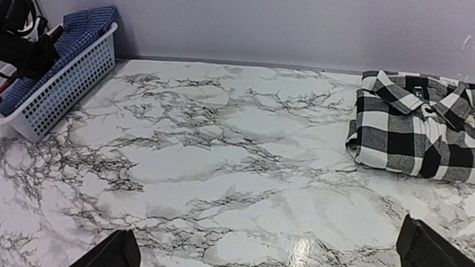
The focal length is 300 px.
How far sideways must you move the gripper to be aligned with the black-and-white plaid shirt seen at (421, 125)?
Answer: Looks like 22 cm to the right.
remaining end effector advance to the black-and-white plaid shirt?
Answer: 26 cm.
